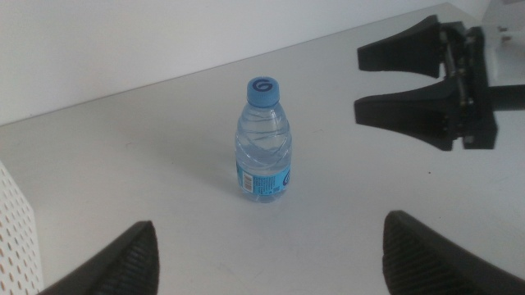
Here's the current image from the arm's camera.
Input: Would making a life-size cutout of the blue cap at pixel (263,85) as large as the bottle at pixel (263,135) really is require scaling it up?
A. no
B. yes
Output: B
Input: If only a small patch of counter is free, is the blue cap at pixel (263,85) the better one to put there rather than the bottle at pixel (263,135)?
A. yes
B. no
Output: A
